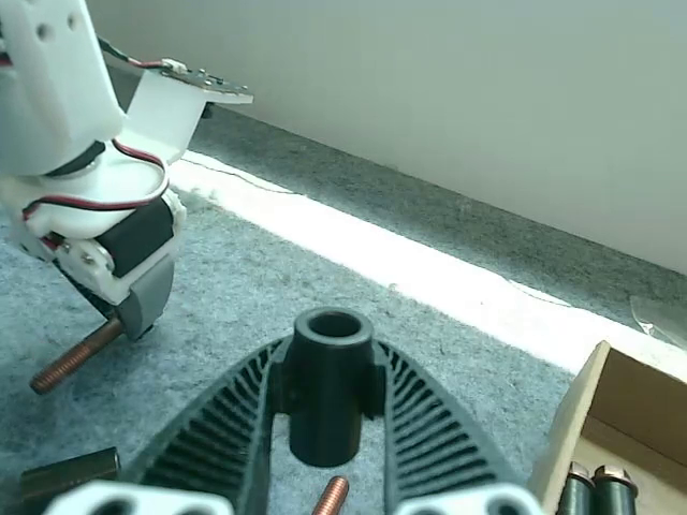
If I'm looking through this camera, how far away is the black sleeve at (324,398)? Report lengths in inches. Leave out the unit.
4.6
Find the depth of the surface at (129,223). Report lengths in inches. Leave out the unit.
7.2
Tell me which of the surface at (426,496) and the surface at (390,211) sits nearer to the lens.
surface at (426,496)
How far from the black sleeve at (324,398) is the surface at (129,223)? Report lengths in inches. Leave out the unit.
4.4
What is the direct line distance between the surface at (514,230) and the surface at (203,253)? Report lengths in inches. Leave out the unit.
10.7
